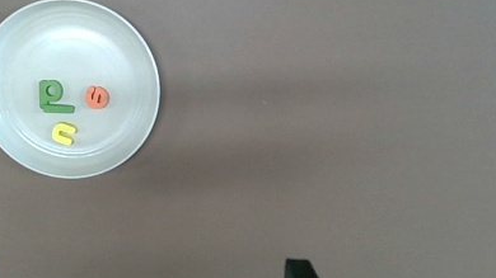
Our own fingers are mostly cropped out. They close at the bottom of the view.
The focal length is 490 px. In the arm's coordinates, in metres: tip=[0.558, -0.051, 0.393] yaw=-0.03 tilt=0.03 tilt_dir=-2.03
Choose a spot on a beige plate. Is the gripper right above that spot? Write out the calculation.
Beige plate: at (9, 56)
Where the gripper would land: (167, 92)
Offset right in the picture: about -0.174 m
Offset up in the picture: about 0.042 m
Picture right, in the arm's axes = (cos(yaw), sin(yaw)) = (cos(-0.03), sin(-0.03)) = (1.000, -0.030)
Picture up, in the arm's axes = (-sin(yaw), cos(yaw)) = (0.030, 1.000)
Move = offset right * picture right + offset up * picture up = -0.174 * (1.000, -0.030) + 0.042 * (0.030, 1.000) = (-0.173, 0.047) m
Target = tip + move = (0.558, -0.051) + (-0.173, 0.047) = (0.385, -0.004) m
Length of the move = sqrt((-0.173)^2 + 0.047^2) = 0.179 m
Lined up (within 0.02 m)? 0.179 >= 0.02, so no
